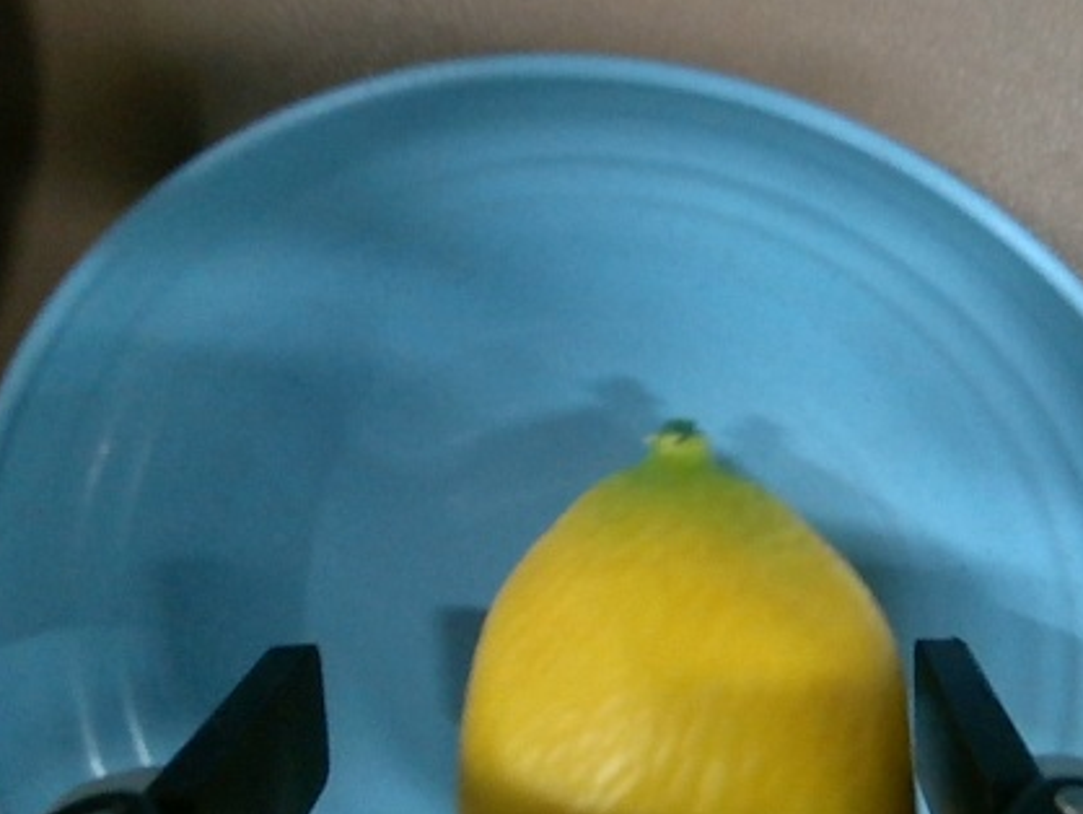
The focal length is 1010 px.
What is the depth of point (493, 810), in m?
0.123
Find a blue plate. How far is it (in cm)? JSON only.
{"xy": [299, 413], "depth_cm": 17.2}
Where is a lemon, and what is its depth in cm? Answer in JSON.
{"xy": [685, 711], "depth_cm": 12.1}
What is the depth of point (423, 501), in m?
0.177
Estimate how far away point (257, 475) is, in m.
0.174
